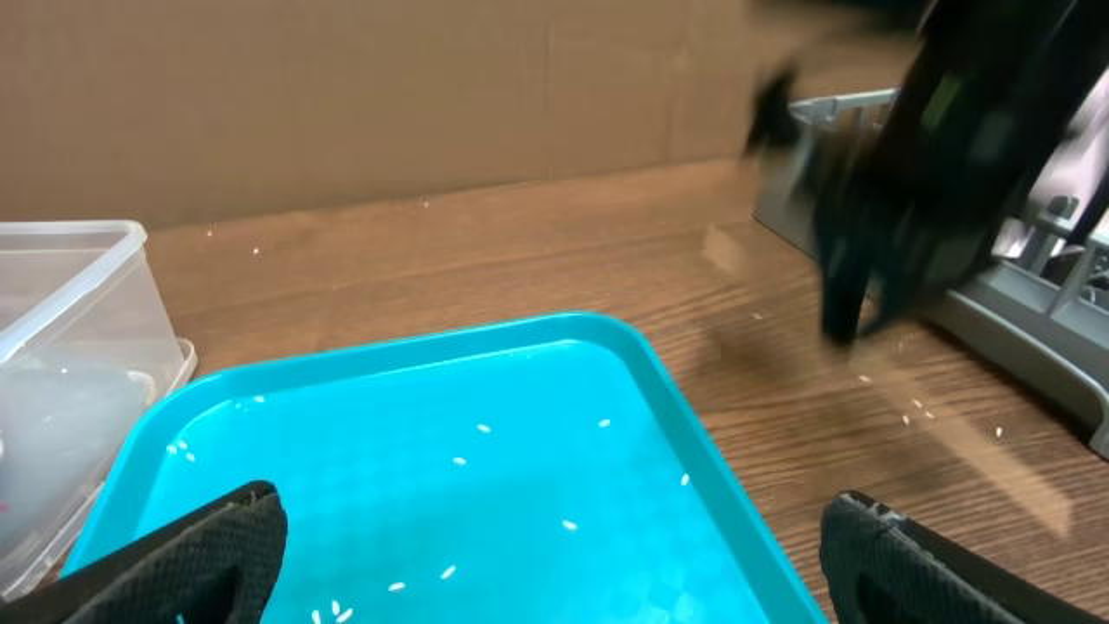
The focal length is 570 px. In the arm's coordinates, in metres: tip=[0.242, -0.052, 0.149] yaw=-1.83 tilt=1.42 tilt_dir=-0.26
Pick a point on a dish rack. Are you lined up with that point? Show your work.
Dish rack: at (1026, 319)
Where the gripper would land, going straight down: below the image
Offset right in the image ≈ 0.282 m
Offset up in the image ≈ 0.212 m
Image right, in the arm's axes = (cos(yaw), sin(yaw)) = (cos(-1.83), sin(-1.83)) = (-0.256, -0.967)
Image up, in the arm's axes = (-sin(yaw), cos(yaw)) = (0.967, -0.256)
Move = offset right × image right + offset up × image up = 0.282 × (-0.256, -0.967) + 0.212 × (0.967, -0.256) = (0.133, -0.327) m
Target = tip + move = (0.242, -0.052) + (0.133, -0.327) = (0.375, -0.379) m
Length of the move = √(0.133² + (-0.327)²) = 0.353 m
Lined up (within 0.02 m)? 0.353 ≥ 0.02, so no
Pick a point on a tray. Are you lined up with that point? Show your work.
Tray: at (491, 460)
Where the gripper would land, going straight down: below the image
Offset right in the image ≈ -0.034 m
Offset up in the image ≈ 0.144 m
Image right, in the arm's axes = (cos(yaw), sin(yaw)) = (cos(-1.83), sin(-1.83)) = (-0.256, -0.967)
Image up, in the arm's axes = (-sin(yaw), cos(yaw)) = (0.967, -0.256)
Move = offset right × image right + offset up × image up = -0.034 × (-0.256, -0.967) + 0.144 × (0.967, -0.256) = (0.148, -0.004) m
Target = tip + move = (0.242, -0.052) + (0.148, -0.004) = (0.390, -0.056) m
Length of the move = √(0.148² + (-0.004)²) = 0.148 m
Lined up (within 0.02 m)? 0.148 ≥ 0.02, so no
